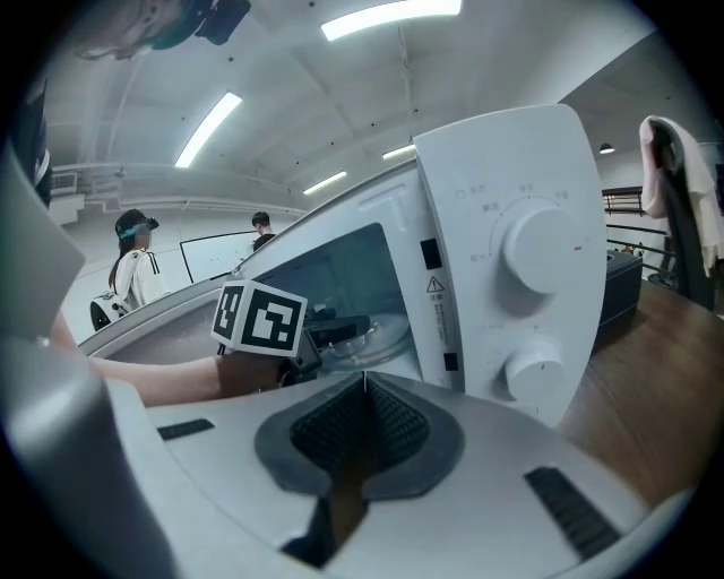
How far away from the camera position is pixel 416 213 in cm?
11.6

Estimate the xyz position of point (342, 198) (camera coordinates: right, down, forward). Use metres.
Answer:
(-0.020, -0.079, 0.138)

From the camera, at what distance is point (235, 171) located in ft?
9.77

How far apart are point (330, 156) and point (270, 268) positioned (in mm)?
5341

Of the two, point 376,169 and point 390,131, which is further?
point 376,169

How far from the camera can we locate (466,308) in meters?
0.10

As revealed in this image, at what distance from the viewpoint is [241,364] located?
14.3 centimetres

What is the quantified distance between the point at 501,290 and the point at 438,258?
5.2cm

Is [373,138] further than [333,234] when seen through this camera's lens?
Yes

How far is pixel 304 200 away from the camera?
16.107ft

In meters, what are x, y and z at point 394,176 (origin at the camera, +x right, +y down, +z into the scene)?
(0.022, -0.084, 0.113)

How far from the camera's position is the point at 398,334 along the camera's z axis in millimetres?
297

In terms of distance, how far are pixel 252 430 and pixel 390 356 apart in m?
0.23

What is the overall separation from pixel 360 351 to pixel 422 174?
0.861ft

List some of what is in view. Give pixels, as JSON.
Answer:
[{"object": "control panel", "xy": [533, 260]}]

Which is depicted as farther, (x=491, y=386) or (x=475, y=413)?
(x=491, y=386)

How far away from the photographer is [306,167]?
409.7 centimetres

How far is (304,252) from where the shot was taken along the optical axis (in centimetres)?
18.1
